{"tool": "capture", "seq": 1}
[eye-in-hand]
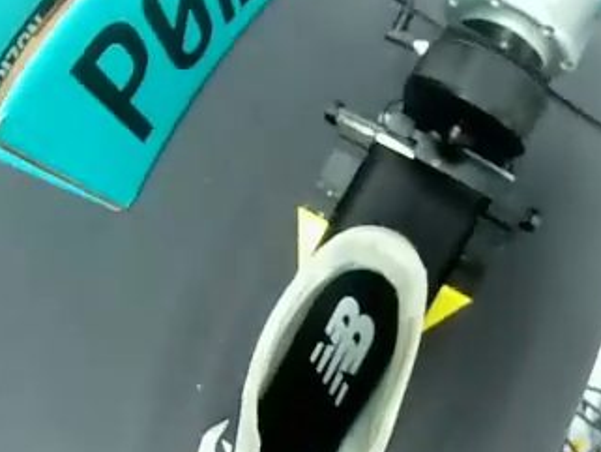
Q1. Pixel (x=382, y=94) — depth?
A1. 0.305 m

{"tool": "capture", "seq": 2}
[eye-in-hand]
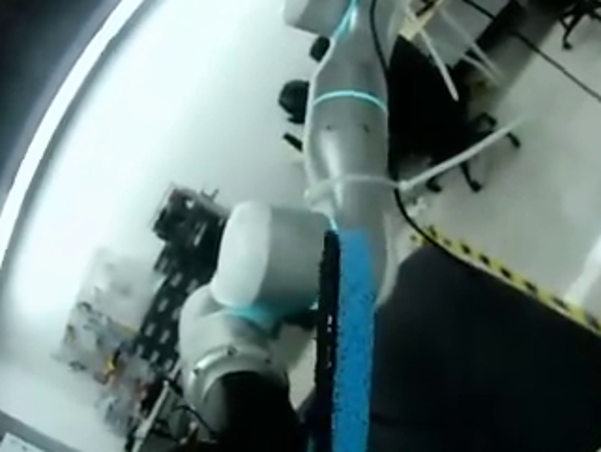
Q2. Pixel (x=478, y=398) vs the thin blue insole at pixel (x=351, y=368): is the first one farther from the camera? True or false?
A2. true

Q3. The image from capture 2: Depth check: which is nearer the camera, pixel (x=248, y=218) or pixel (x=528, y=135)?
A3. pixel (x=248, y=218)

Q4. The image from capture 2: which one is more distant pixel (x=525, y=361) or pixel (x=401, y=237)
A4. pixel (x=401, y=237)

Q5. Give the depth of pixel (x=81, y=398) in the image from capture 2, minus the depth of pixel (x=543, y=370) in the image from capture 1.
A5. 2.858 m

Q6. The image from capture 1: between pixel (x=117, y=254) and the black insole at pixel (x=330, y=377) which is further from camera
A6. pixel (x=117, y=254)

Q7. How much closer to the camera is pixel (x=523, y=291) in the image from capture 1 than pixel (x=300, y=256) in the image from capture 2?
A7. 0.098 m

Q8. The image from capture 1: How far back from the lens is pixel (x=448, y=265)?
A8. 0.267 m

